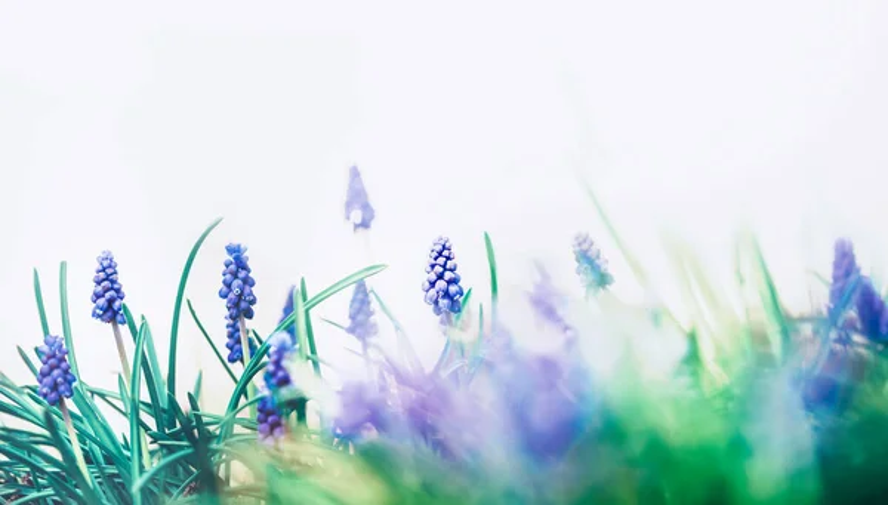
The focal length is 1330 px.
### To grasp the blue flower spike at (x=237, y=301), what opening width is needed?
2 cm

### Nearer to camera: the flower stem at (x=246, y=362), or the purple flower spike at (x=842, y=277)?
the purple flower spike

### Before the grasp: does the grape hyacinth flower at (x=110, y=304) fit within a 3.1 cm grip aperture? Answer yes or no.
yes

### What's the camera's distance to the grape hyacinth flower at (x=110, y=304)?
68 cm

